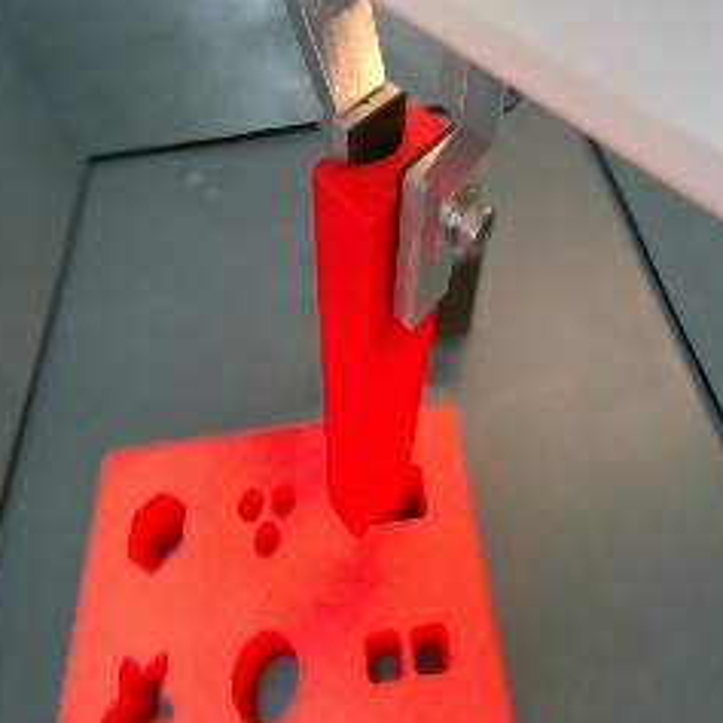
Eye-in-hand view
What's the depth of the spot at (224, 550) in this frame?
Roughly 27.6 centimetres
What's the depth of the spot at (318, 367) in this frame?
Roughly 38.9 centimetres
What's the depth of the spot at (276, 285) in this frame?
Roughly 42.9 centimetres
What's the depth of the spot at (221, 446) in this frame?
Roughly 30.5 centimetres
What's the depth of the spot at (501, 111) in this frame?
Roughly 9.6 centimetres
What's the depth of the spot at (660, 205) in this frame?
Roughly 42.3 centimetres
